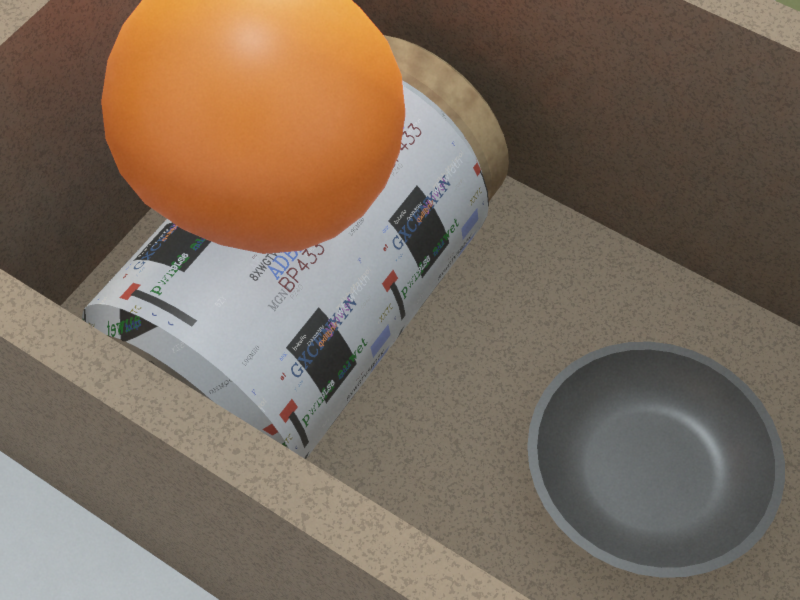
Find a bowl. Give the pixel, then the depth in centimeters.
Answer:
(656,459), 40.1 centimeters

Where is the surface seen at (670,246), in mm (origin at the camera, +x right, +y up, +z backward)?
(95, 19, -439)

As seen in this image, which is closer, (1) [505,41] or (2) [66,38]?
(2) [66,38]

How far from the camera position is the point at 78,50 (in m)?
0.37

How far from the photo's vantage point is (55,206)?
1.321ft

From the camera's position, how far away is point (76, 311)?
43.4 cm

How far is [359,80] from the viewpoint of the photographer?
302 mm

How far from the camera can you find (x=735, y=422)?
1.318 ft

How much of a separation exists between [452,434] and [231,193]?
0.470 ft

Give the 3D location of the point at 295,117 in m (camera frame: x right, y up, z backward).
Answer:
(-0.024, 0.043, -0.293)

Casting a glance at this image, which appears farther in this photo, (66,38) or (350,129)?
(66,38)

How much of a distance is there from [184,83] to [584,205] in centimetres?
19.8

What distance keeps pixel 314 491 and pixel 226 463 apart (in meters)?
0.02

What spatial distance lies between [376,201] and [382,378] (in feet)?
0.25

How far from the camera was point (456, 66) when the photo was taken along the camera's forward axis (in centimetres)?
43.3

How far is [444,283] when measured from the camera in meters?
0.44

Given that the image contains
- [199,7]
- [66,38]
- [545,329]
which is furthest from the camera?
[545,329]

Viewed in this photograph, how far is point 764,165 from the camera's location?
38.2 cm
